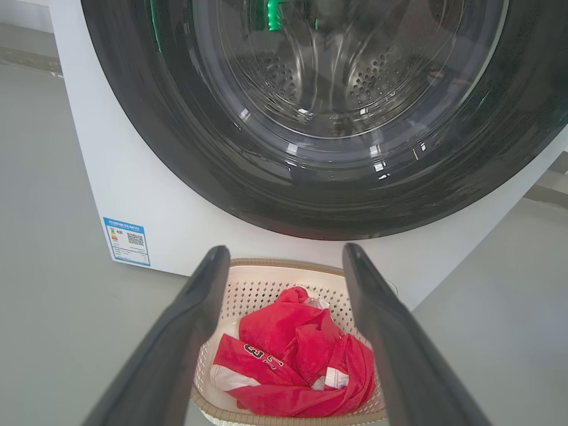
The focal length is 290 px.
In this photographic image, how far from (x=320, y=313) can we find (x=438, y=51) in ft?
1.208

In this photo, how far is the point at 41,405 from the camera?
36.7cm

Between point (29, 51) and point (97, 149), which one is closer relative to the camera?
point (97, 149)

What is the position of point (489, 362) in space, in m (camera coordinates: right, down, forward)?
(0.402, 0.294, 0.553)

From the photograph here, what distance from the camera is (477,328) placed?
1.999ft

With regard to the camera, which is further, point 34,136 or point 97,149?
point 34,136

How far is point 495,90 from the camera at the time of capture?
0.266 meters

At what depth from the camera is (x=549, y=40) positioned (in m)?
0.227

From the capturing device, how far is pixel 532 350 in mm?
596

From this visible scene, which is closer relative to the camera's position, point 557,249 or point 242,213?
point 242,213

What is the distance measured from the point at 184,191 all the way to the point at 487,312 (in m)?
0.704

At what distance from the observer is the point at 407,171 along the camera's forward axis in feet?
1.097

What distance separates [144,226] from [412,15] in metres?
0.454

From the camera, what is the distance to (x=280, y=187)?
0.356 meters

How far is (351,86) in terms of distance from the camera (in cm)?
33.3

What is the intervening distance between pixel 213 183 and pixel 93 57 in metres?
0.187

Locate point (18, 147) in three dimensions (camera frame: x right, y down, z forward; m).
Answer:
(-0.680, -0.169, 0.711)

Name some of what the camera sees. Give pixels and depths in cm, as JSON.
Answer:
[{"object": "large round washing machine door", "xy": [332, 202], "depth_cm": 35.8}, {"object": "big white front-loading washing machine", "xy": [173, 195], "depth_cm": 41.2}]
